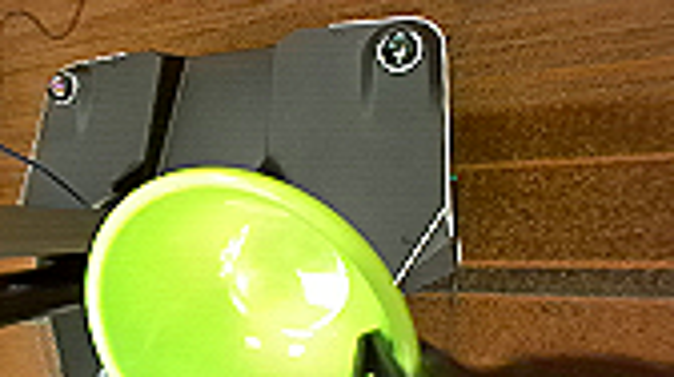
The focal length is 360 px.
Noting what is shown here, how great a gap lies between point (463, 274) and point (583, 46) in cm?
46.3

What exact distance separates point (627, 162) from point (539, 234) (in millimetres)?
187

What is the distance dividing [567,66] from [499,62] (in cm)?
11.5

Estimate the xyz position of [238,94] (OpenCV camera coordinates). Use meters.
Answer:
(-0.145, -0.141, 0.540)

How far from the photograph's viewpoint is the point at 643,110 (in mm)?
614

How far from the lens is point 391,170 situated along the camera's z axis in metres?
0.417

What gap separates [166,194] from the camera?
0.124m

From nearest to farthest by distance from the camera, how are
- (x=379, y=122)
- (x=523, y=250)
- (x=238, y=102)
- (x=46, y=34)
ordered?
1. (x=379, y=122)
2. (x=238, y=102)
3. (x=523, y=250)
4. (x=46, y=34)

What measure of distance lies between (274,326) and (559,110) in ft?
2.229

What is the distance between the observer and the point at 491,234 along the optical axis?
656 mm

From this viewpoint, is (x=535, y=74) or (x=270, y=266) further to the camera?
(x=535, y=74)

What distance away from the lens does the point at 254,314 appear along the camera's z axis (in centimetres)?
15.7

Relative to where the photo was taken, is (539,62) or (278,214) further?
(539,62)

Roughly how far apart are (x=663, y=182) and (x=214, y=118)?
73.3 centimetres

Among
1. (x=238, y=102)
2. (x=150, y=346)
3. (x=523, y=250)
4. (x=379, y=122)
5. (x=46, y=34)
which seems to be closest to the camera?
(x=150, y=346)

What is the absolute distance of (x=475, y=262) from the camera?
2.165 ft

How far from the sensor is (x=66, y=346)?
1.719 ft

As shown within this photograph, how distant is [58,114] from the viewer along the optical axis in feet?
1.918

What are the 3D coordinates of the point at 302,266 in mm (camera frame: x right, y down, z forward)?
(-14, 32, 149)

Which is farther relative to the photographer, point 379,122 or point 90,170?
point 90,170

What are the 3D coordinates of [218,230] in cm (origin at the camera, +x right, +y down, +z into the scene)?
(-4.8, 1.7, 14.8)

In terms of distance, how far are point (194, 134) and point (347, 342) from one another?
485mm

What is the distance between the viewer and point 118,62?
57.3 cm
